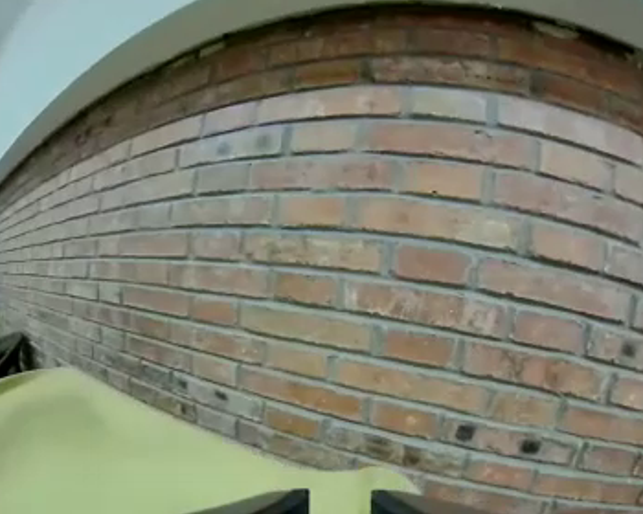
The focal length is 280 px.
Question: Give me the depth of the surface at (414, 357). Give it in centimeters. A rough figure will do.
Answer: Estimated at 36 cm.

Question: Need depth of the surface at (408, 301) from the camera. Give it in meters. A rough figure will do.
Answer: Depth: 0.37 m.

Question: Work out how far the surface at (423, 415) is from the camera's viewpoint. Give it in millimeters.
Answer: 344 mm, roughly.

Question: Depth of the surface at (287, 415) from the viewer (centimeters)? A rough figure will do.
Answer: I'd estimate 42 cm.

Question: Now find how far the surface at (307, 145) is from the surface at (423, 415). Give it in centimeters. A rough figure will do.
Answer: Around 45 cm, point to point.

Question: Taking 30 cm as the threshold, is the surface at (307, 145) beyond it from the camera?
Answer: Yep

